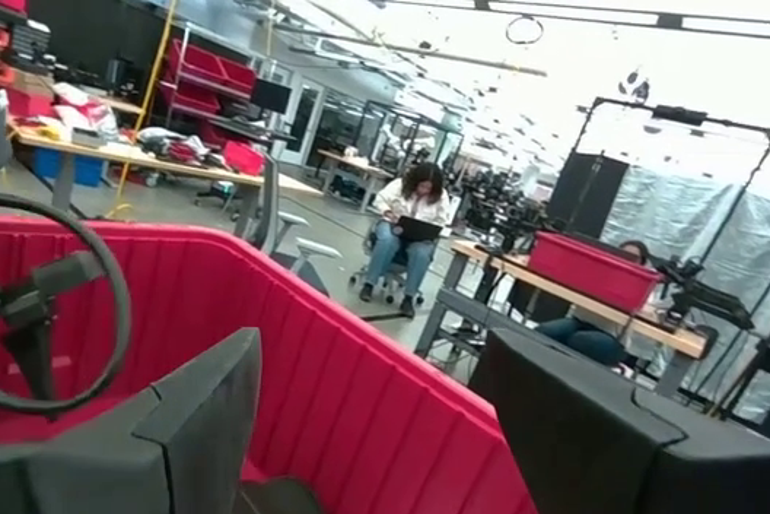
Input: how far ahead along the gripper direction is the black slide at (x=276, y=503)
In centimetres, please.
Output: 20.5
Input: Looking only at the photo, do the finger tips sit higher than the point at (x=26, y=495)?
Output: yes
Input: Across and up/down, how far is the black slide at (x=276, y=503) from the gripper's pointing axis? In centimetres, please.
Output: left by 5.2 / down by 27.1
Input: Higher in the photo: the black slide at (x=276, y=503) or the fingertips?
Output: the fingertips
